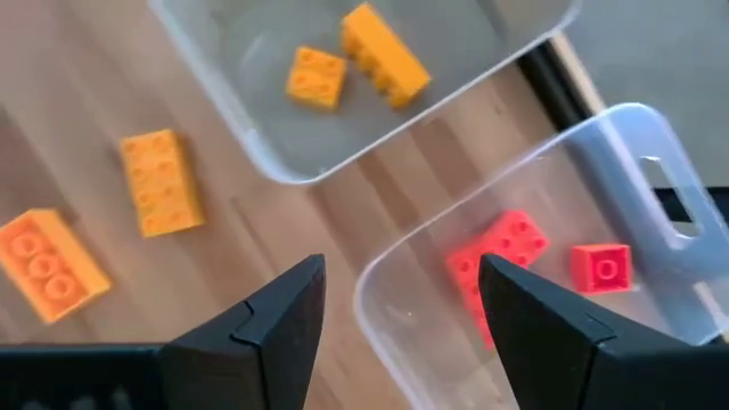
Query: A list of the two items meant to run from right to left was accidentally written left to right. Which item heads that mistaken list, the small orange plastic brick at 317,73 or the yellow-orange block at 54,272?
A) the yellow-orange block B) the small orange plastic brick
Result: A
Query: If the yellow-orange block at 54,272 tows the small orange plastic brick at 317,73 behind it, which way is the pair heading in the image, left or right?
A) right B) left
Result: B
